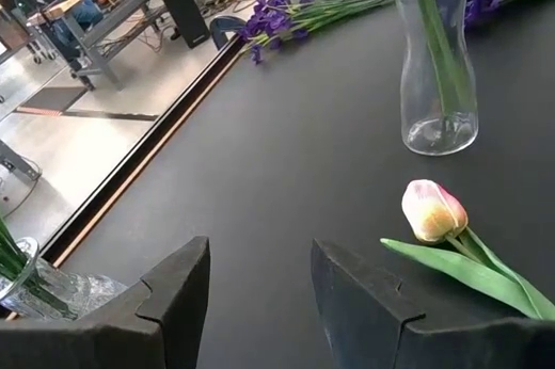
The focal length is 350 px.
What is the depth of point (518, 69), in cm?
32.5
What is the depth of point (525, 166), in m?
0.259
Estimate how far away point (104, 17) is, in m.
3.441
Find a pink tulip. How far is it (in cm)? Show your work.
Location: (433, 209)
Opposite edges: (418, 180), (446, 234)
Size in the image = √((446 − 418)² + (234 − 180)²) = 61 px
Real size ≈ 4.2 cm
Distance = focal length × real size ÷ size in the image = 350 × 4.2 ÷ 61 = 24.1 cm
